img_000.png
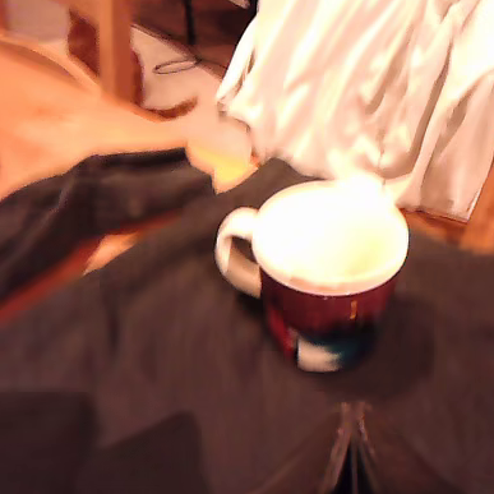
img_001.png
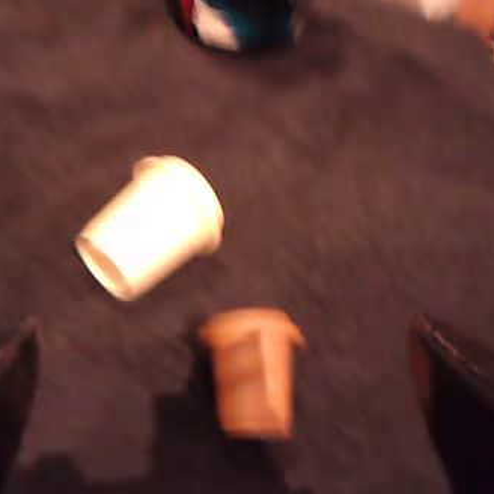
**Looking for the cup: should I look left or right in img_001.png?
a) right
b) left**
b

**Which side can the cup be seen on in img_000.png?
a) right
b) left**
a

